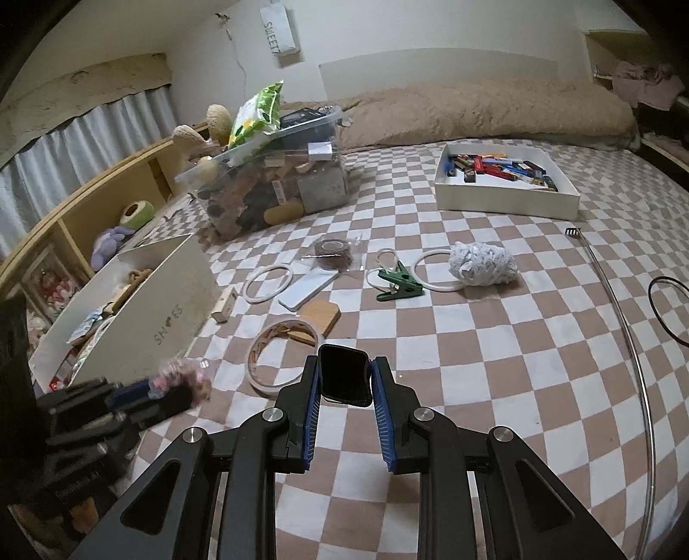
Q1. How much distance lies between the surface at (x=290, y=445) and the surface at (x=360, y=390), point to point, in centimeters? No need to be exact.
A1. About 5 centimeters.

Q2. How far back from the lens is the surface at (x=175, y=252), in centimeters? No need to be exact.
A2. About 30 centimeters.

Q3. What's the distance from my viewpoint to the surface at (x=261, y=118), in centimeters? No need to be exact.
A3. About 38 centimeters.

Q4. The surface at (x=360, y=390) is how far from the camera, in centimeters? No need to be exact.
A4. About 12 centimeters.

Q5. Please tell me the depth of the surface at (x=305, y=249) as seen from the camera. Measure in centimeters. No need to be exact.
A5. About 43 centimeters.

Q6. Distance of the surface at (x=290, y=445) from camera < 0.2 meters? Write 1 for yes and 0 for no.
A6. 1

